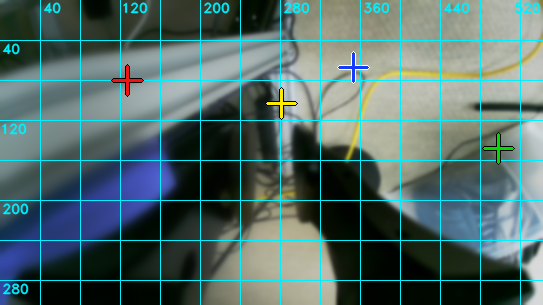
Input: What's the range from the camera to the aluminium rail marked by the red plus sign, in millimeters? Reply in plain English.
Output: I'd estimate 151 millimetres.
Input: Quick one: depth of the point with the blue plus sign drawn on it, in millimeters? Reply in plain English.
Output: Approximately 564 millimetres.
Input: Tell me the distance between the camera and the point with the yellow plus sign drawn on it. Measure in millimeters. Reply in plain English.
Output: Close to 645 millimetres.
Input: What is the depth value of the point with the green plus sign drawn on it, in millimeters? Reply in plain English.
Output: Looks like 547 millimetres.
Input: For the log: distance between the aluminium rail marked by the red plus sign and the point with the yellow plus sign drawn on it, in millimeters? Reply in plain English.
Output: roughly 518 millimetres
